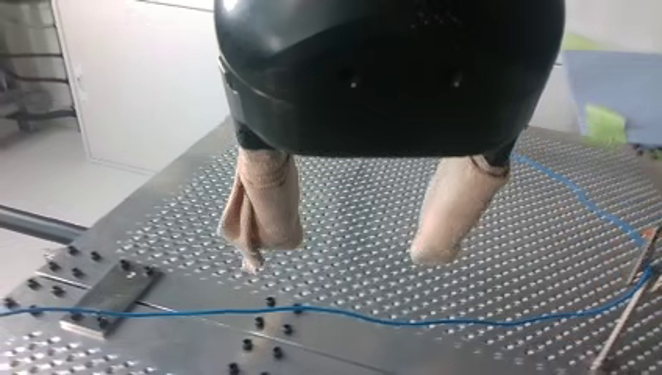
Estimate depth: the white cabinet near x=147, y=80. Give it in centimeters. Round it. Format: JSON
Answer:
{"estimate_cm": 173}
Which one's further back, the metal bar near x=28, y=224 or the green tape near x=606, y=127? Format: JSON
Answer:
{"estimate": "green tape"}
